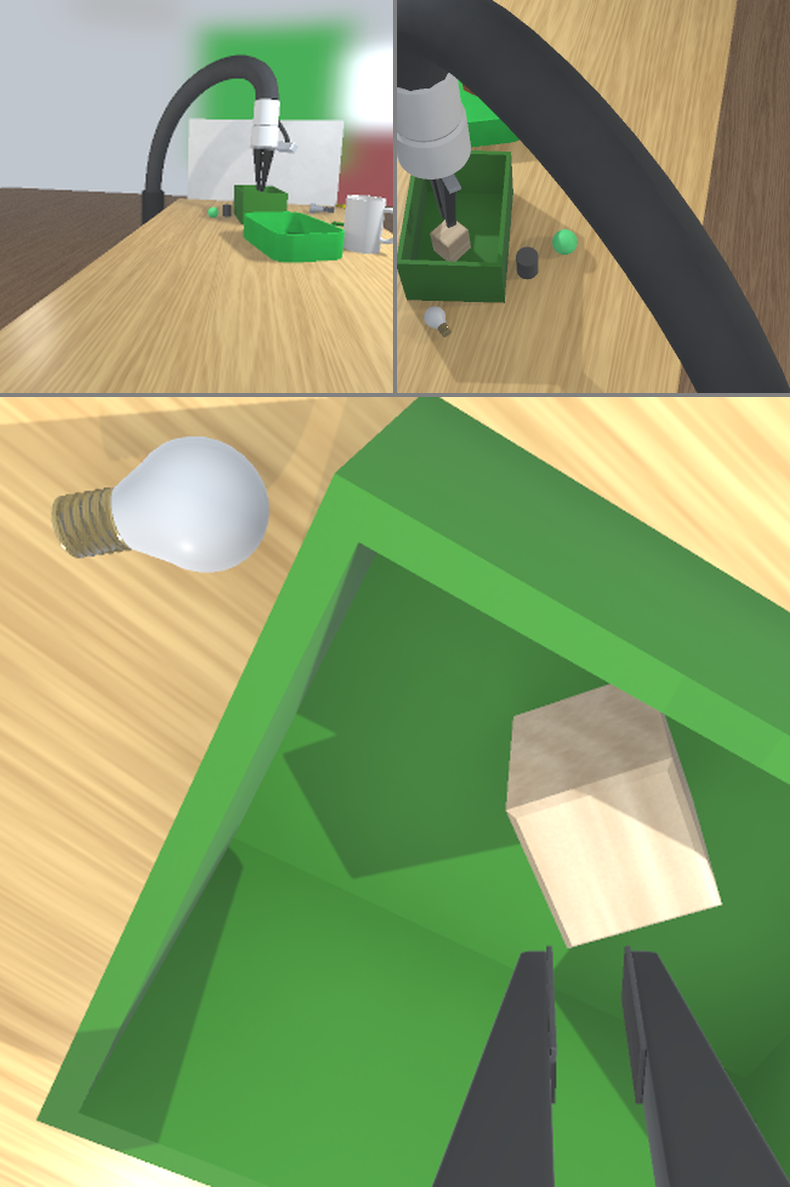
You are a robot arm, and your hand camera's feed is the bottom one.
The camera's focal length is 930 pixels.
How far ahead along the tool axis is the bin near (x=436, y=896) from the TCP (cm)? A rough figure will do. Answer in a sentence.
Projected onto the approach axis, the distance from the fingertips to the bin near (x=436, y=896) comes to 8 cm.
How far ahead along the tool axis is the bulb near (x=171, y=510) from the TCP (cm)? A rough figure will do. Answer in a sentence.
Projected onto the approach axis, the distance from the fingertips to the bulb near (x=171, y=510) comes to 5 cm.
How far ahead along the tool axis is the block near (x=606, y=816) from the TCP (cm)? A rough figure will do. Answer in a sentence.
Projected onto the approach axis, the distance from the fingertips to the block near (x=606, y=816) comes to 3 cm.
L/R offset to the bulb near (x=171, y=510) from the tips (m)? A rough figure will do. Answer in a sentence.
The sideways correction needed to align the end effector with the bulb near (x=171, y=510) is 0.07 m left.
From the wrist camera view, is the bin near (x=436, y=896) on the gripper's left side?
Yes
